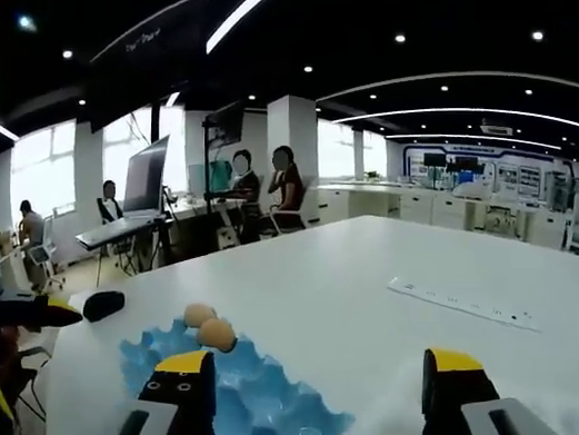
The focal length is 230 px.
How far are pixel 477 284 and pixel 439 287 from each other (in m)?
0.090

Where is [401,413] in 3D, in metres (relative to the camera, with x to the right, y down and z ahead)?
(0.077, 0.140, 0.111)

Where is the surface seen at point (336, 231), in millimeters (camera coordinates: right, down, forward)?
(159, 49, 793)

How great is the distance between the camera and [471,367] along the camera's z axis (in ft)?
0.194

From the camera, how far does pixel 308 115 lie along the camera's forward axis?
14.450 feet

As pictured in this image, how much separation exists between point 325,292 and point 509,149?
718.1 centimetres

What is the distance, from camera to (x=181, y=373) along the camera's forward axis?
7.6 cm

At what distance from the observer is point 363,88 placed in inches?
145.98

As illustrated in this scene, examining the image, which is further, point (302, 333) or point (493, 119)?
point (493, 119)

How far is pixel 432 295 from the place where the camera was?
1.062 ft

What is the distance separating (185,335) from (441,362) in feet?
0.810

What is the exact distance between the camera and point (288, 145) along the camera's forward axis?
13.767 feet

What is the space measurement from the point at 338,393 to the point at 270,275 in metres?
0.310

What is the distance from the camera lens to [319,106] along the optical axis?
16.612 ft

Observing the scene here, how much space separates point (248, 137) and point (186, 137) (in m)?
1.381

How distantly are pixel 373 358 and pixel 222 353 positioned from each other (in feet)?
0.533

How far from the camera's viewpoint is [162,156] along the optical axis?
626 mm

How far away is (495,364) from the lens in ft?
0.476

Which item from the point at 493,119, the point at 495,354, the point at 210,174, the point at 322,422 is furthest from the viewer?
the point at 493,119

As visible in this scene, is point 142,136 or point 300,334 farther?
point 142,136

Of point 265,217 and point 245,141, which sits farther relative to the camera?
point 245,141

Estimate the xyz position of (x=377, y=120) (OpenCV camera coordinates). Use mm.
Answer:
(2238, -2641, 5581)

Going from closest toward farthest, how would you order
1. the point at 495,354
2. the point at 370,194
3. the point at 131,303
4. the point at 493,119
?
1. the point at 495,354
2. the point at 131,303
3. the point at 370,194
4. the point at 493,119
